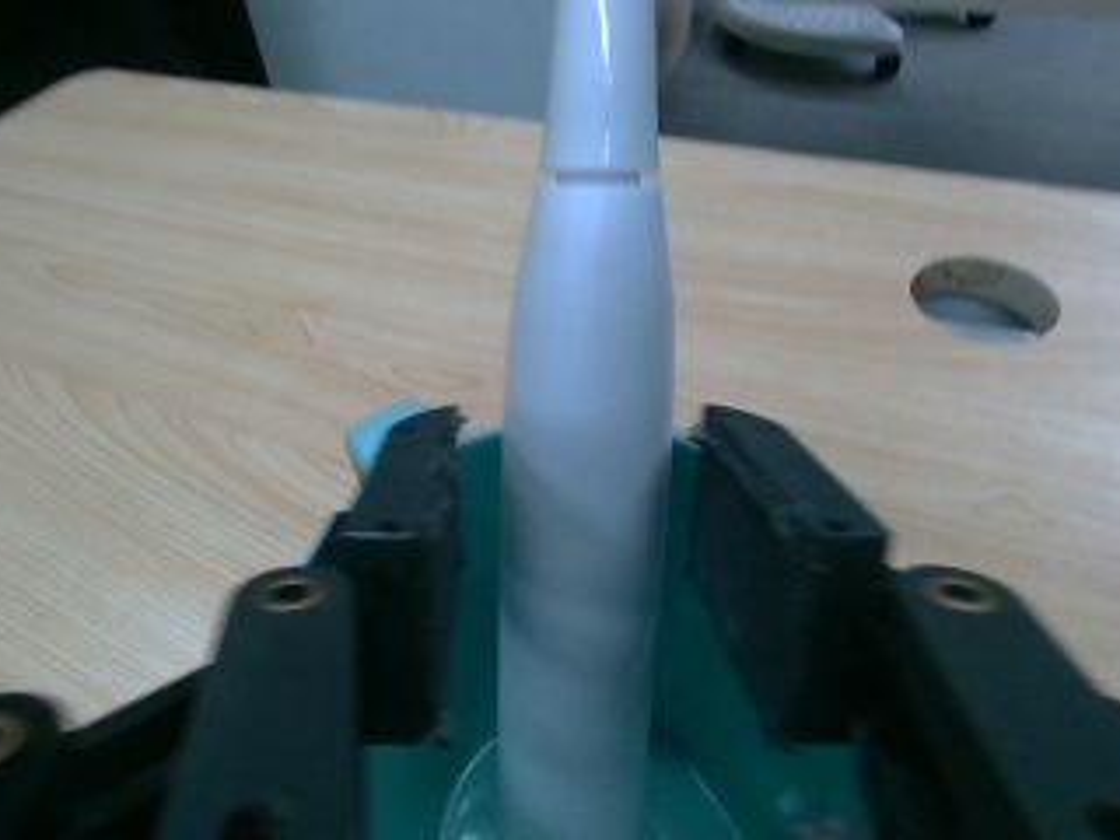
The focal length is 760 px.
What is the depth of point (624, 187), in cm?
8.8
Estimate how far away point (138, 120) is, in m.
0.443
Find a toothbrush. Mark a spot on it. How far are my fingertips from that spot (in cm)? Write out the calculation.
Where the fingertips would meet: pixel (577, 463), depth ≈ 11.2 cm
Toothbrush: pixel (586, 414), depth ≈ 8.9 cm
Forward = object depth - fingertip depth = 8.9 - 11.2 = -2.3 cm
Right of the fingertips ≈ -0.1 cm
Down from the fingertips ≈ -0.7 cm
Distance = √(forward² + right² + down²) = √((-2.3)² + (-0.1)² + (-0.7)²) = 2.4 cm
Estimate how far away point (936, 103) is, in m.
1.248
